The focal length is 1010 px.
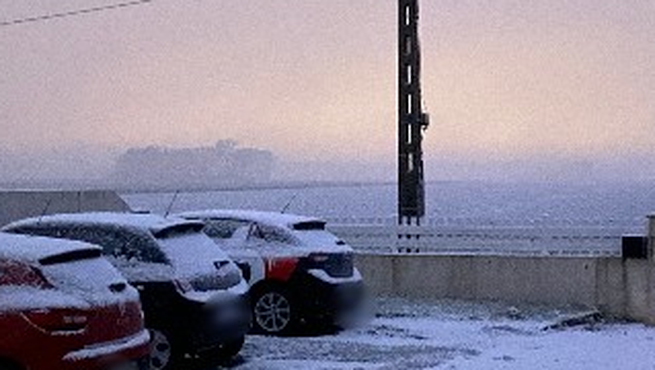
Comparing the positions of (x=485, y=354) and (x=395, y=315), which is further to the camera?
(x=395, y=315)

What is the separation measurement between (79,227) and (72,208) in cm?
903

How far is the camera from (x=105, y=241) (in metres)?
10.2

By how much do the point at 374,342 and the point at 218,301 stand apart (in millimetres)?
2958

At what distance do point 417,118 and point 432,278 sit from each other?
3256 mm

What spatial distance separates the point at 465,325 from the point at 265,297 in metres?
2.90

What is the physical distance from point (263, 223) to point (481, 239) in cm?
457

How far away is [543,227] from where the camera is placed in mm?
15810

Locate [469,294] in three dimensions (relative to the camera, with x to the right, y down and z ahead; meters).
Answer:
(2.26, 1.75, 15.95)

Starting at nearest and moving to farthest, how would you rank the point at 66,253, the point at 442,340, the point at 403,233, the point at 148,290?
the point at 66,253, the point at 148,290, the point at 442,340, the point at 403,233

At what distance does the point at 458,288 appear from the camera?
52.6ft

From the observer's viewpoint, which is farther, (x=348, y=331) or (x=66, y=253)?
(x=348, y=331)

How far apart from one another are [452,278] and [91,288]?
29.9 feet

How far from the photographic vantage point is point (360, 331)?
1327 cm

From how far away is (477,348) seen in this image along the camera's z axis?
12.0 meters

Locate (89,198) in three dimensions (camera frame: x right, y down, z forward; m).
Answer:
(-4.49, 0.26, 19.45)

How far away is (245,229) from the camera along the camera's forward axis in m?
13.2

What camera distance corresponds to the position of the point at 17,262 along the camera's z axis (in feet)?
25.1

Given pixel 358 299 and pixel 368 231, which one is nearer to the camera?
pixel 358 299

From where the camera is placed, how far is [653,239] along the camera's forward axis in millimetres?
14348

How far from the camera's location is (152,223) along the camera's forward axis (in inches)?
405

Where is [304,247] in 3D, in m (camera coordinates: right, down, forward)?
(-0.28, 0.80, 12.93)

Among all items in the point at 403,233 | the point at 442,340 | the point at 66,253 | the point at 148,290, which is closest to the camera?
the point at 66,253
